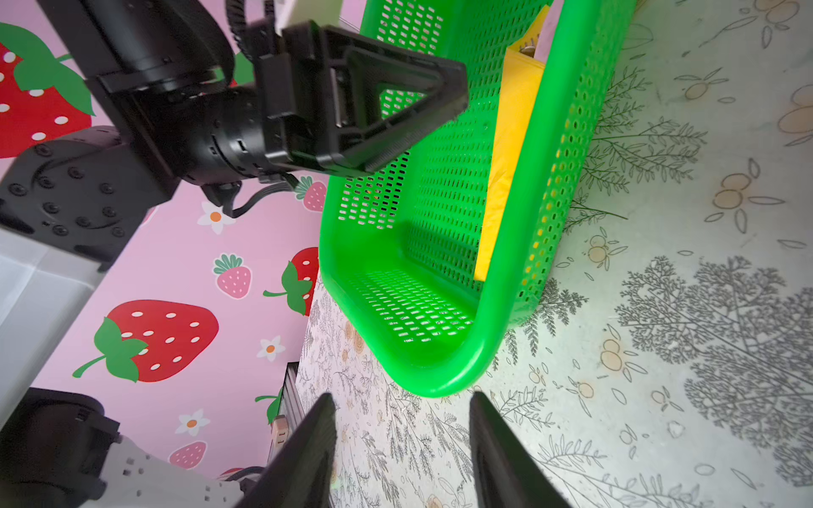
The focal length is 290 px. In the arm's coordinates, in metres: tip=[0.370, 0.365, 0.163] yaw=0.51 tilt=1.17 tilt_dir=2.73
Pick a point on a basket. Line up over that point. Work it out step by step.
Basket: at (440, 374)
Spot straight below the gripper: (594, 386)
Error right in the image: about -0.031 m
Error up in the image: about 0.008 m
Image right, in the arm's axes = (cos(yaw), sin(yaw)) = (cos(0.51), sin(0.51)) = (0.873, 0.488)
Image up, in the arm's axes = (-sin(yaw), cos(yaw)) = (-0.488, 0.873)
Move = error right * image right + error up * image up = -0.031 * (0.873, 0.488) + 0.008 * (-0.488, 0.873) = (-0.031, -0.008) m
New position = tip + move = (0.370, 0.365) + (-0.031, -0.008) = (0.339, 0.357) m
Length of the move = sqrt((-0.031)^2 + (-0.008)^2) = 0.032 m
Lined up to begin with (within 0.02 m)? 0.032 >= 0.02, so no
